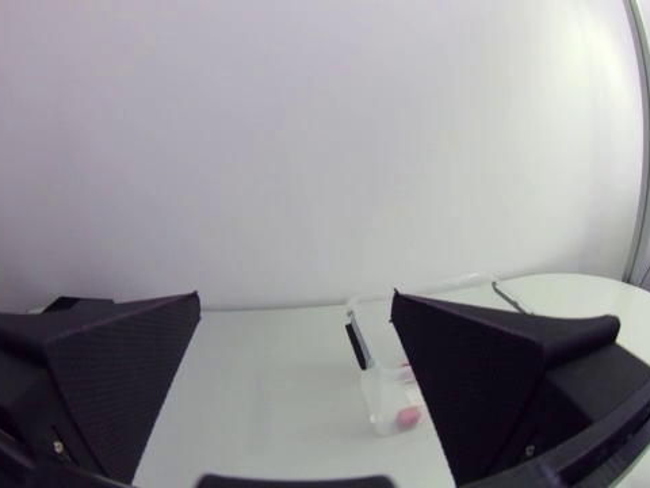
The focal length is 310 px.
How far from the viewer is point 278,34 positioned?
0.544 m

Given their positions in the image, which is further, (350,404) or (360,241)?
(360,241)

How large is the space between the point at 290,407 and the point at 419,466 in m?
0.243

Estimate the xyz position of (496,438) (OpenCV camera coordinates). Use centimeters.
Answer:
(4.0, 4.5, 5.2)

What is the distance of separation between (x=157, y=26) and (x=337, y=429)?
896mm

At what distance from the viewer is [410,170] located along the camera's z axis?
0.685 metres

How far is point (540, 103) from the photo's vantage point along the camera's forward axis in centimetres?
64.2

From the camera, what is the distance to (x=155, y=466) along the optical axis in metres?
0.329

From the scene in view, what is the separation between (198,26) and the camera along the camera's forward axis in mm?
513

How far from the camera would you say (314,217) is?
70.7cm

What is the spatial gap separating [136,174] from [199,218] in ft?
0.651

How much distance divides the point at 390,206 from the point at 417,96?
267mm

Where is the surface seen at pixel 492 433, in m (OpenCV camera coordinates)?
(0.040, 0.045, 0.054)

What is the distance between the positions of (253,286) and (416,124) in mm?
560

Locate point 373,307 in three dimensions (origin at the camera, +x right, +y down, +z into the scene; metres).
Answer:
(0.080, 0.103, 0.493)

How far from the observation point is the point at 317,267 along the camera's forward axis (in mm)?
757

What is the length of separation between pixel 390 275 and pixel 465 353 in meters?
0.730

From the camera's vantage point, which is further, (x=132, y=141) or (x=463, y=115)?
(x=463, y=115)

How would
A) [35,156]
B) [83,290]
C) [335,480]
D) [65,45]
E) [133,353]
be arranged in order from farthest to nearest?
[83,290] → [35,156] → [65,45] → [335,480] → [133,353]

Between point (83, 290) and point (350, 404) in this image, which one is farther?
point (83, 290)

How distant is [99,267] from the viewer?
0.705 m

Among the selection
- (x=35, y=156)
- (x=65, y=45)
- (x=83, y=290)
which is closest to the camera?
(x=65, y=45)

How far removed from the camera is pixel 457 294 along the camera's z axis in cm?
51.2
